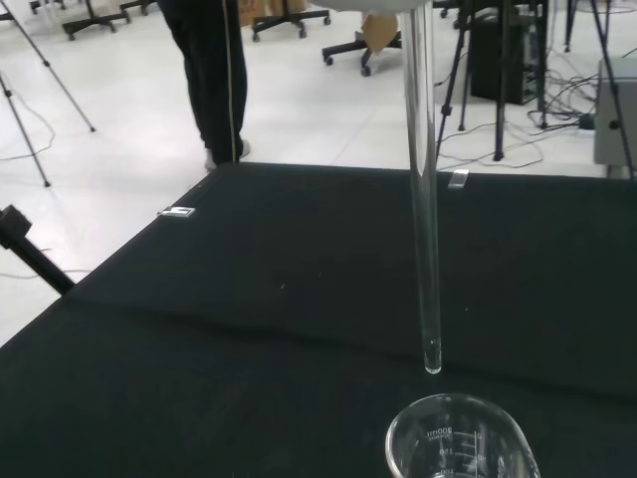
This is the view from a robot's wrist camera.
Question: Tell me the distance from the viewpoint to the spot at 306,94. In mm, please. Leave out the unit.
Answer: 3352

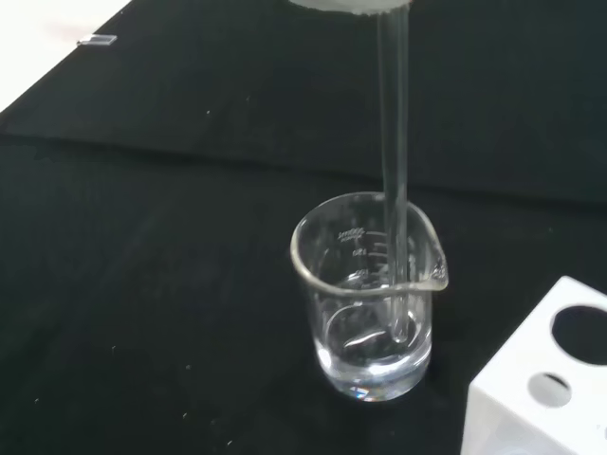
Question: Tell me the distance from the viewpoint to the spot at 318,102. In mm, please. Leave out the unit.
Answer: 535

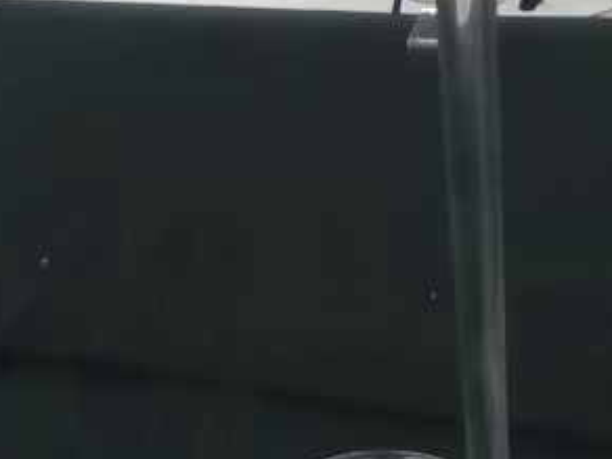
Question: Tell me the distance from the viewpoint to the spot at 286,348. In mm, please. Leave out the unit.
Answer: 509

